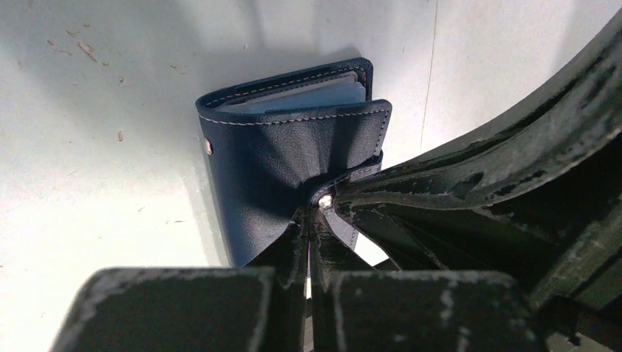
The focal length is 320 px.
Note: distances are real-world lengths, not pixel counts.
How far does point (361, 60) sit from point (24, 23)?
10.9cm

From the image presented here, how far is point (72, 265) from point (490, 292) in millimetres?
159

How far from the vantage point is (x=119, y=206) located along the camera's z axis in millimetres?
126

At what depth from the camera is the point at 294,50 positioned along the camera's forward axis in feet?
0.391

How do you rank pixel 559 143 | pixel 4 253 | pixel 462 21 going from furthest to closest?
1. pixel 462 21
2. pixel 4 253
3. pixel 559 143

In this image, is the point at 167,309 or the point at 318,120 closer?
the point at 167,309

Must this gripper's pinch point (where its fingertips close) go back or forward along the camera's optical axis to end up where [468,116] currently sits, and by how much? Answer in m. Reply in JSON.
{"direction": "forward", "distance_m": 0.033}

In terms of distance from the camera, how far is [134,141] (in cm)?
11.4

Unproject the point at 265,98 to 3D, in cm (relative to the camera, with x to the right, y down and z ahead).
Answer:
(-1.8, -3.0, 12.1)

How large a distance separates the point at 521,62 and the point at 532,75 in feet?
0.056

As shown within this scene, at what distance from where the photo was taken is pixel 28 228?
0.116 meters

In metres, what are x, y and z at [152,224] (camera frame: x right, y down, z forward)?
(-0.070, 0.021, 0.137)

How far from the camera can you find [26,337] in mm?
144

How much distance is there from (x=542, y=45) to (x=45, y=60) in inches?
8.85

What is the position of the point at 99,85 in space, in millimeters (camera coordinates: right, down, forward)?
(-68, -29, 100)

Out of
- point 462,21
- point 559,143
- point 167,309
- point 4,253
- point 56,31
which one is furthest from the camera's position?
point 462,21

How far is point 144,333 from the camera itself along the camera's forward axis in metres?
0.030

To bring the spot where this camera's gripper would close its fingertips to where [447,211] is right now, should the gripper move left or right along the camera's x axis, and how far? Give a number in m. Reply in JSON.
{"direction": "right", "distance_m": 0.042}

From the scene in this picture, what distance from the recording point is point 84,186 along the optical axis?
116mm

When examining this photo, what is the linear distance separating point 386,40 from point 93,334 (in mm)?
136

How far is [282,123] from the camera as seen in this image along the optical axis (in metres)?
0.115

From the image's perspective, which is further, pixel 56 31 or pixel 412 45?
pixel 412 45

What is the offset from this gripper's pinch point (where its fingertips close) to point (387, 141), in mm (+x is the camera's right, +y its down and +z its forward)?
(41, -37, 18)

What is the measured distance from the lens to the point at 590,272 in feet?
0.207

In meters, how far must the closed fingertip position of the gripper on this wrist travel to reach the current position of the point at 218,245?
0.050

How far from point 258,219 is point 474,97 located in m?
0.136

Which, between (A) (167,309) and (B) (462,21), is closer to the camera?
(A) (167,309)
